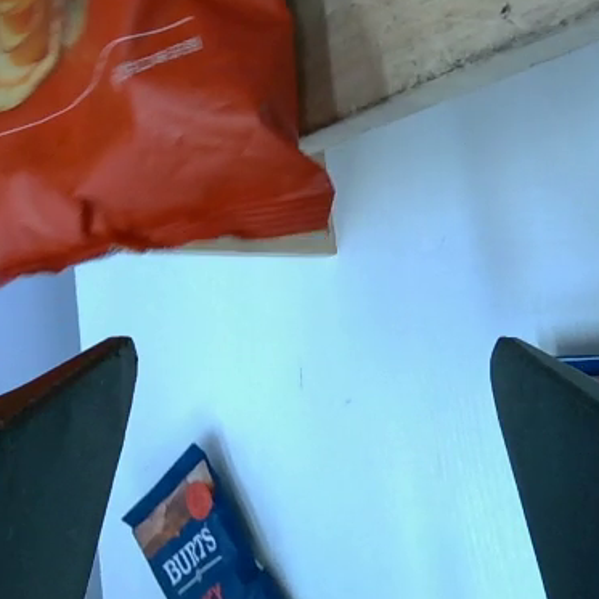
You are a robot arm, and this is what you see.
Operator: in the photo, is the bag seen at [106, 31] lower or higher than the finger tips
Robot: higher
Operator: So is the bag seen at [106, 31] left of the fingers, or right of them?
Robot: left
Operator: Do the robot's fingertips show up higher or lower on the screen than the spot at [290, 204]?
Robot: lower
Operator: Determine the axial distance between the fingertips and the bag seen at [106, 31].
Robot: ~0.075 metres
